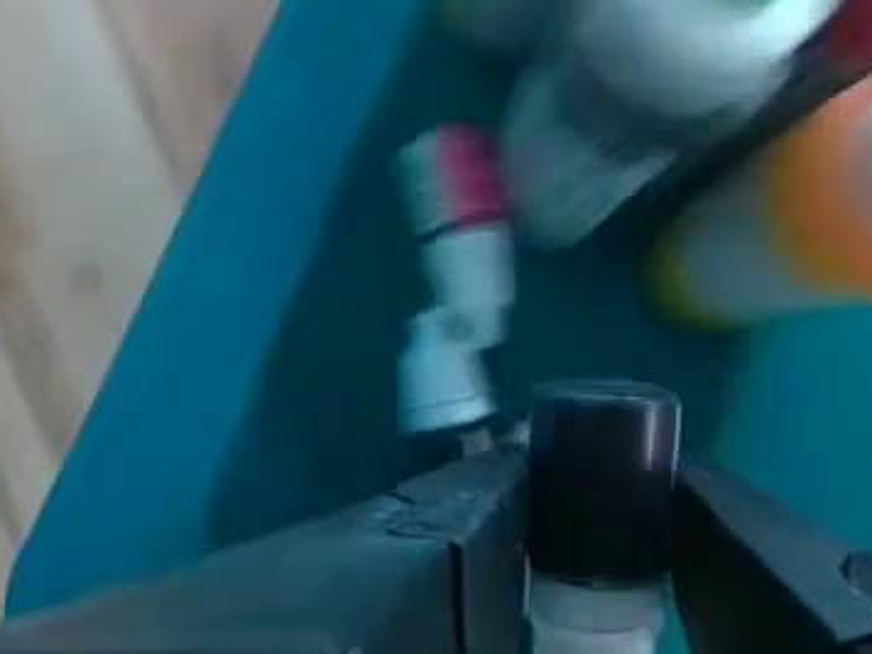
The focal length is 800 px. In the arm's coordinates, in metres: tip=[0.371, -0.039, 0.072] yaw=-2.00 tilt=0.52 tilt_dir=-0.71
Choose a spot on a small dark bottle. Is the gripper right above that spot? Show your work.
Small dark bottle: pixel (601, 478)
Where the gripper would land: (606, 478)
Gap right in the image ~ -0.004 m
Gap up in the image ~ 0.001 m
Image right, in the arm's axes = (cos(yaw), sin(yaw)) = (cos(-2.00), sin(-2.00)) = (-0.416, -0.909)
Image up, in the arm's axes = (-sin(yaw), cos(yaw)) = (0.909, -0.416)
Move = gap right * image right + gap up * image up = -0.004 * (-0.416, -0.909) + 0.001 * (0.909, -0.416) = (0.003, 0.003) m
Goal = tip + move = (0.371, -0.039) + (0.003, 0.003) = (0.374, -0.036) m
Distance to move = sqrt(0.003**2 + 0.003**2) = 0.004 m
Lined up (within 0.02 m)? 0.004 < 0.02, so yes
